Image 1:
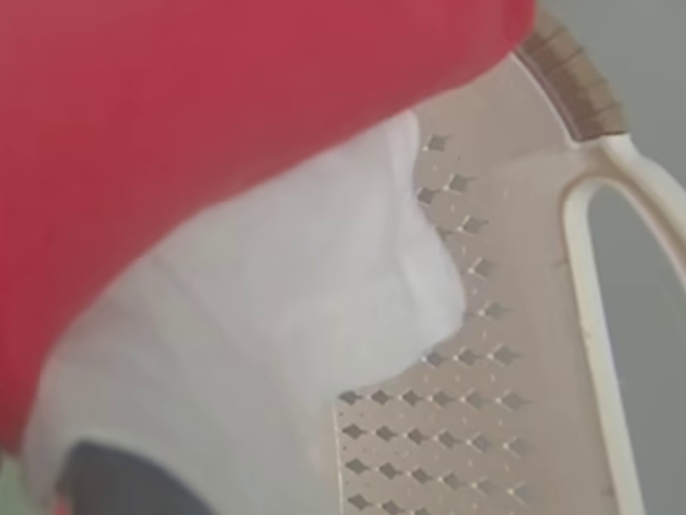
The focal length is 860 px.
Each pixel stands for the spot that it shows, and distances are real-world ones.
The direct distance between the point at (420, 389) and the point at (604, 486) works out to 2.7 inches.
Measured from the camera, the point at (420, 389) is 12.3 inches away.
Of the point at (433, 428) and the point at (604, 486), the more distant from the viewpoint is the point at (433, 428).
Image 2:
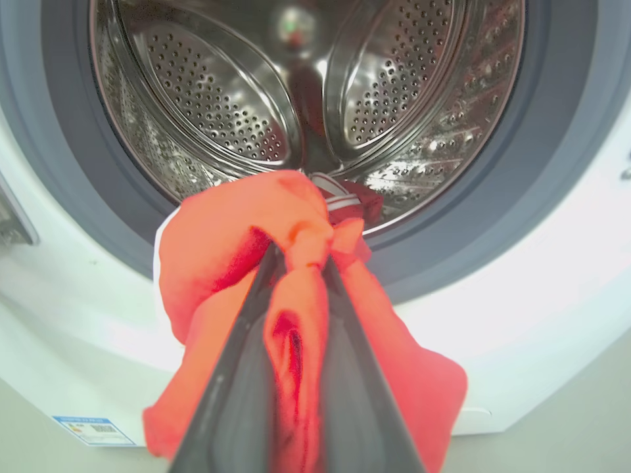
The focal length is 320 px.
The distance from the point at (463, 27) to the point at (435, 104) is 4.5 inches.
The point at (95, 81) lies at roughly 8.8 inches from the camera.
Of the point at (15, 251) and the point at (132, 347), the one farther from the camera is the point at (132, 347).
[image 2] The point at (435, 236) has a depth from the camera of 11.0 inches.
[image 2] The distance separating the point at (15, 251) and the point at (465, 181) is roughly 13.8 inches.
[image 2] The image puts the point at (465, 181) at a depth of 10.9 inches.
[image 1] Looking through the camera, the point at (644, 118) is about 18.2 inches away.
